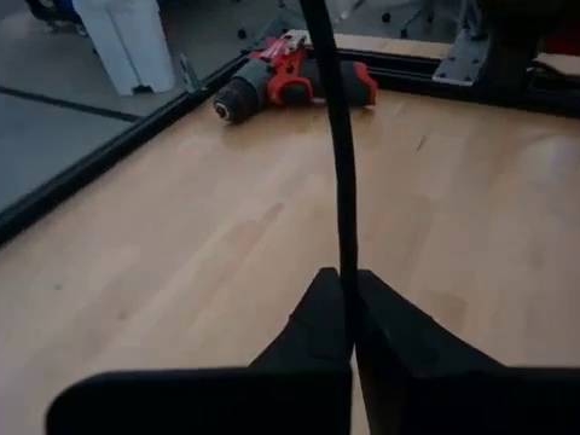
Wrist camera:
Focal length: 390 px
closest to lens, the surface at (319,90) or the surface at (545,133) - The surface at (545,133).
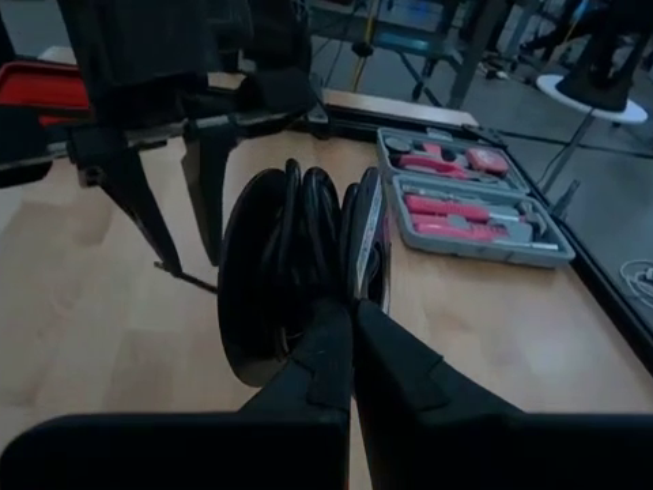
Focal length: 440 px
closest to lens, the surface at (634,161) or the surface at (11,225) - The surface at (11,225).
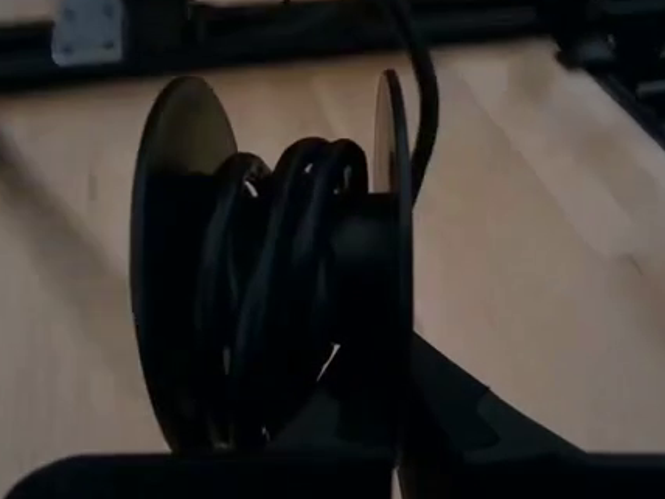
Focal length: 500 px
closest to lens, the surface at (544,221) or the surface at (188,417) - The surface at (188,417).
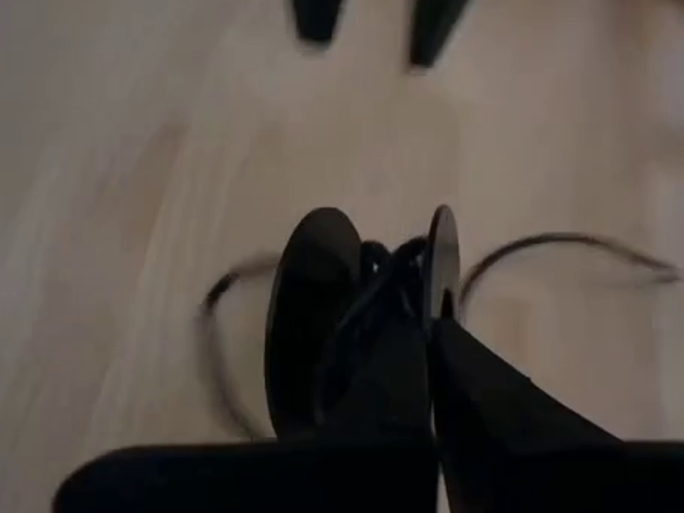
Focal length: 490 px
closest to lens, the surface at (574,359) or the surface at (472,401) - The surface at (472,401).
